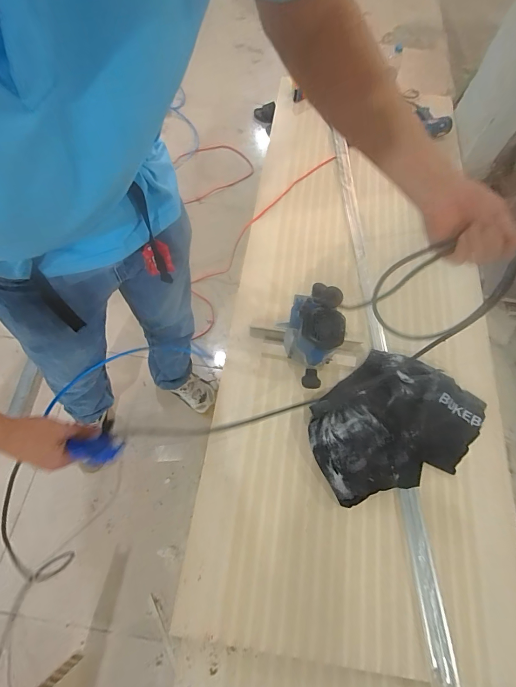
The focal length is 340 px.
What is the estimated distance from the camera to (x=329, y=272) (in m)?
1.22

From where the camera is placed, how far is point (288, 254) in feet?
4.09

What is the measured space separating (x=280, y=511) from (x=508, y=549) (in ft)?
1.92

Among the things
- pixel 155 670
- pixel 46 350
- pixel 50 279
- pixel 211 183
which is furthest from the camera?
pixel 211 183

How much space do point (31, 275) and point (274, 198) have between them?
108.9 cm

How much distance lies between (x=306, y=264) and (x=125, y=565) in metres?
1.14

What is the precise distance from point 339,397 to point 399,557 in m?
0.41

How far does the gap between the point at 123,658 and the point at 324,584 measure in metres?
0.62

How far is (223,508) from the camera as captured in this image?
2.974ft

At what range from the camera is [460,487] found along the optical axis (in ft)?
3.08

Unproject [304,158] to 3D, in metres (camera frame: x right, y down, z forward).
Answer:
(0.203, -0.812, 1.471)

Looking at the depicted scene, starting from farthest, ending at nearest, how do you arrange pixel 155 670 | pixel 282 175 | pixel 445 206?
pixel 282 175 → pixel 155 670 → pixel 445 206

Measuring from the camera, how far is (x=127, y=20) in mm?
214

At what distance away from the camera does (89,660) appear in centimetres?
96.6

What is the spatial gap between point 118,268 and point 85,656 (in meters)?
1.09

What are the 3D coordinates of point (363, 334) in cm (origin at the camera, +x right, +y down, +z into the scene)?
(35.2, -3.2, 113.5)

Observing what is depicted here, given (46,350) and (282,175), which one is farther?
(282,175)

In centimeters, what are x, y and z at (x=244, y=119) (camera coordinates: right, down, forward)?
(-7.6, -128.3, 190.6)

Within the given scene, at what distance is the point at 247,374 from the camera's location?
1.04m

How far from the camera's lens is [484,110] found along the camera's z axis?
1.34m

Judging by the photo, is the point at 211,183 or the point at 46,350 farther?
the point at 211,183

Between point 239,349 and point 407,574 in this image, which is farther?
point 239,349

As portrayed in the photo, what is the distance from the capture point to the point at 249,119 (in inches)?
76.07
